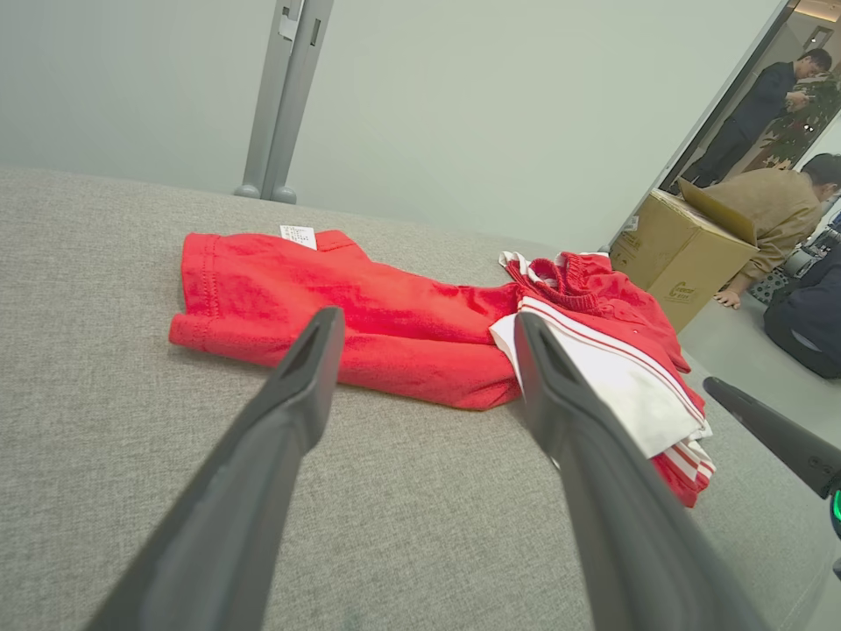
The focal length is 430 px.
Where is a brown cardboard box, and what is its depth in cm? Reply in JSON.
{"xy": [685, 251], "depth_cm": 116.7}
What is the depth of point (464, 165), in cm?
89.4
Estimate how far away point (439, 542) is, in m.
0.205
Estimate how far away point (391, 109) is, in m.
0.755
